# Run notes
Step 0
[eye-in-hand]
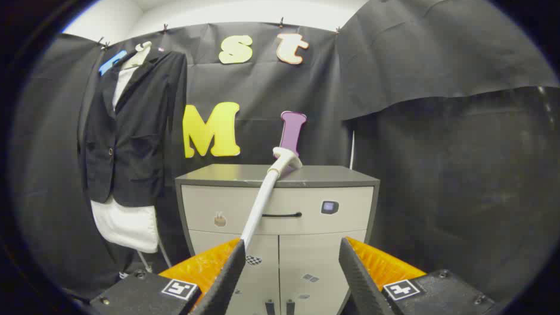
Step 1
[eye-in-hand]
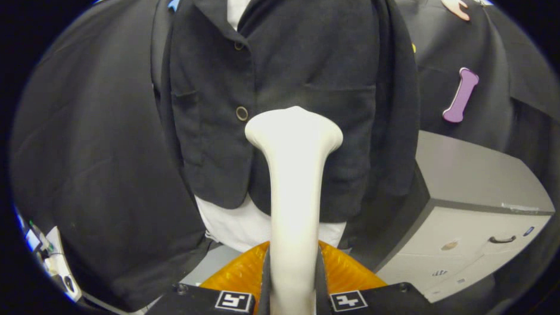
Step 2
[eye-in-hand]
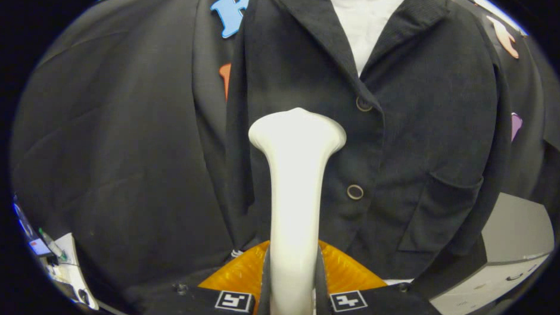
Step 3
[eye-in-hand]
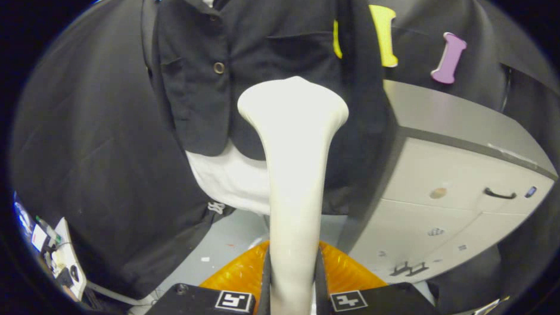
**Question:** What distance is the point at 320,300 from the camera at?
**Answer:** About 61 millimeters

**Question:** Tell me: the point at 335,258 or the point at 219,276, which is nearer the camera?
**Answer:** The point at 219,276

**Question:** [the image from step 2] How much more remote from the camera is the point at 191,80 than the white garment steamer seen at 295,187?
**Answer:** About 598 millimeters

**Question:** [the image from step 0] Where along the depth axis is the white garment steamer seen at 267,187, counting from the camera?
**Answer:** About 398 millimeters

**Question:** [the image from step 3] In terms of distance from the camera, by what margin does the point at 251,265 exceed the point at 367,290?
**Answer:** About 41 millimeters

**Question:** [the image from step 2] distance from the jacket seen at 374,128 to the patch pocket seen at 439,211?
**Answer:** About 163 millimeters

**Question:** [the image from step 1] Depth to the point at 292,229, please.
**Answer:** About 116 millimeters

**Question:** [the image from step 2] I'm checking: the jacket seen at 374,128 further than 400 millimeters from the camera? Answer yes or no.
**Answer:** No

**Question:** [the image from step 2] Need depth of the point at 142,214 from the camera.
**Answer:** About 639 millimeters

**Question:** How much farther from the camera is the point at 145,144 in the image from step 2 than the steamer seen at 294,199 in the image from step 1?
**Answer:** 501 millimeters

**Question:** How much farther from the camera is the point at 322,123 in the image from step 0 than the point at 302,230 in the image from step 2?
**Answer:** 918 millimeters

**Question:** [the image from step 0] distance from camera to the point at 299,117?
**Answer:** About 1022 millimeters

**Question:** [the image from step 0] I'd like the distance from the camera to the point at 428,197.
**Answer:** About 477 millimeters

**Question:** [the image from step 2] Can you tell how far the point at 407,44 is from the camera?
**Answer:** About 136 millimeters

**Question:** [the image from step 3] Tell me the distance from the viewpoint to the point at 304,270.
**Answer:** About 97 millimeters

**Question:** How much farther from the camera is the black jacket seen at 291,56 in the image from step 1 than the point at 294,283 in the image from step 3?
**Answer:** 133 millimeters

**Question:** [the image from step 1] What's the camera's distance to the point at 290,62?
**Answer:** About 228 millimeters

